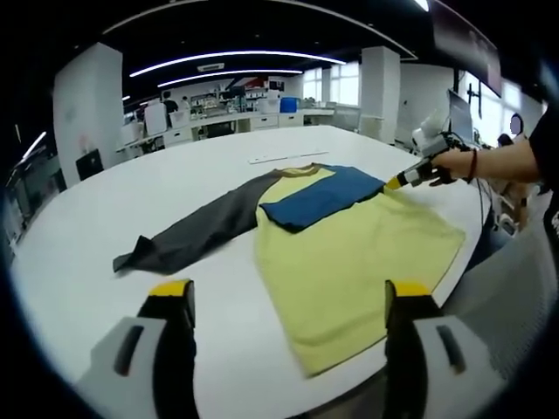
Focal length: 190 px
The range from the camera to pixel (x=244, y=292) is 0.20 m.
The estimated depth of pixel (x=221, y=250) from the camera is 0.26 m.
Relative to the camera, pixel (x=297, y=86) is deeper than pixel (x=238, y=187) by 5.97 m.
